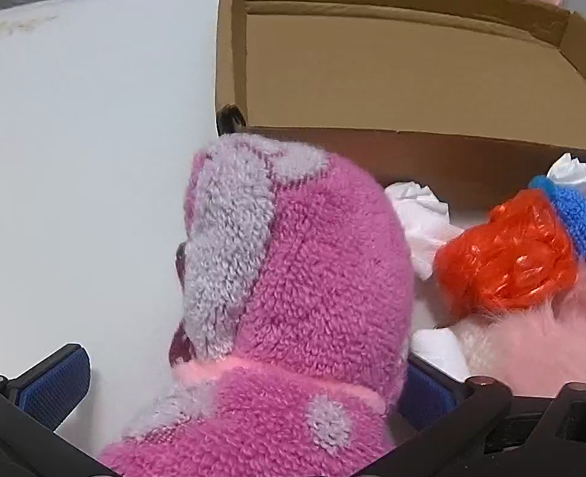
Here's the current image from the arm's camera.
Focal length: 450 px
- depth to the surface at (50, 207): 19.9 centimeters.
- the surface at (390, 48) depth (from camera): 31.0 centimeters.
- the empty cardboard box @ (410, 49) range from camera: 31.3 centimeters.
